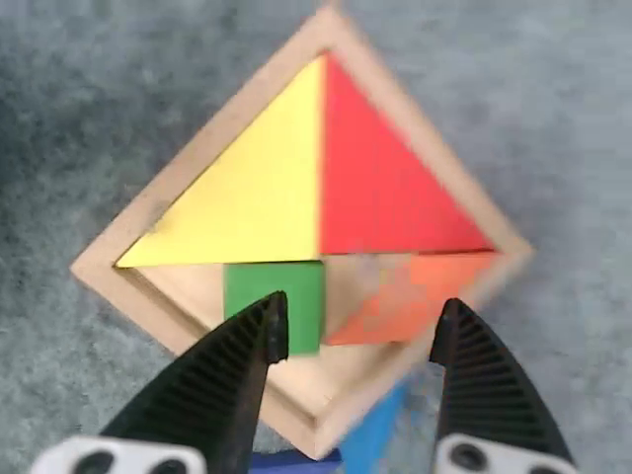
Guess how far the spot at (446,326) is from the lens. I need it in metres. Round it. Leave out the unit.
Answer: 0.11
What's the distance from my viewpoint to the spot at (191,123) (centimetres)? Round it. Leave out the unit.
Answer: 16
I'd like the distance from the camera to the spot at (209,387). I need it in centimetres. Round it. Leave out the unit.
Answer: 9
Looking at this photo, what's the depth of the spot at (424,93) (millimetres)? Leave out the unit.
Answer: 168
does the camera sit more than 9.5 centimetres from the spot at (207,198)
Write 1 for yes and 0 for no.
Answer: 1
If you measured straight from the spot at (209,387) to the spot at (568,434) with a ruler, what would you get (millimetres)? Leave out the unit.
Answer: 195
